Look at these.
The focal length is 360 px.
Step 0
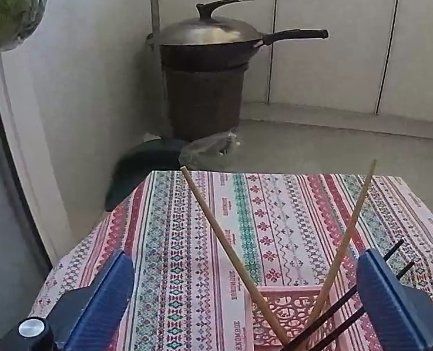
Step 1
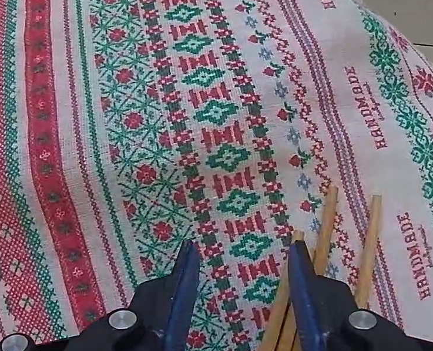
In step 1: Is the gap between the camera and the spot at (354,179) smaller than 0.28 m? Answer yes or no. Yes
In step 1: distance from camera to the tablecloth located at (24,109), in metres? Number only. 0.138
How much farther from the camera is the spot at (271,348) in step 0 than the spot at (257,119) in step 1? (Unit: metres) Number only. 0.193
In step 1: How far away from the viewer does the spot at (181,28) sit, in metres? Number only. 0.151
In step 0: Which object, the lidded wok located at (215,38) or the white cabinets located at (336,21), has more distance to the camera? white cabinets
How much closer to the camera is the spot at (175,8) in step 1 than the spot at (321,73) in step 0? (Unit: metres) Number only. 1.040
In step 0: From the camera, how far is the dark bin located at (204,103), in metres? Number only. 1.026
